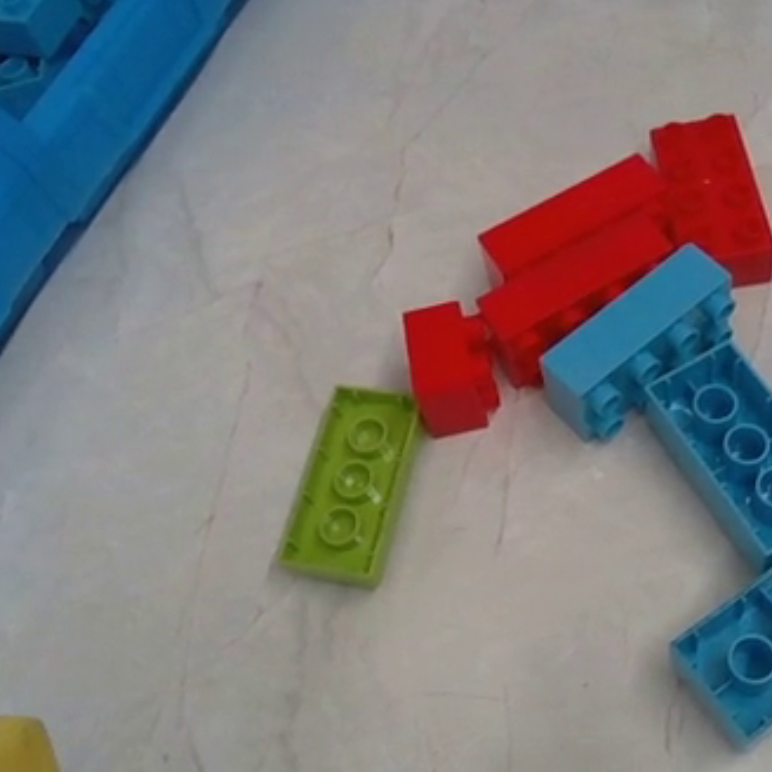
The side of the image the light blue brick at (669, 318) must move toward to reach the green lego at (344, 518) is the left.
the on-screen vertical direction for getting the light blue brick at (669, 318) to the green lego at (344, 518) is down
